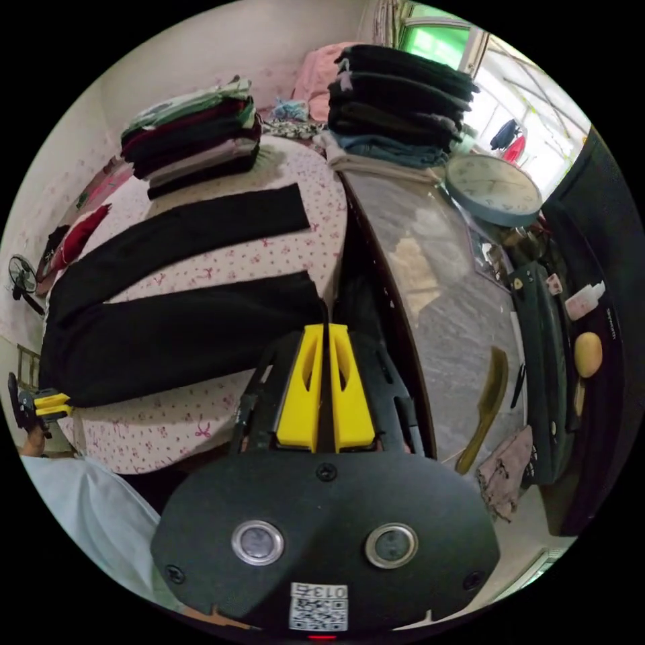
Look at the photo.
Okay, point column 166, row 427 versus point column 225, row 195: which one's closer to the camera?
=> point column 166, row 427
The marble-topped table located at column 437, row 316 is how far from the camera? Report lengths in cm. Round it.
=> 27 cm
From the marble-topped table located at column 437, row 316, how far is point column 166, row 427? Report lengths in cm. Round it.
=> 45 cm
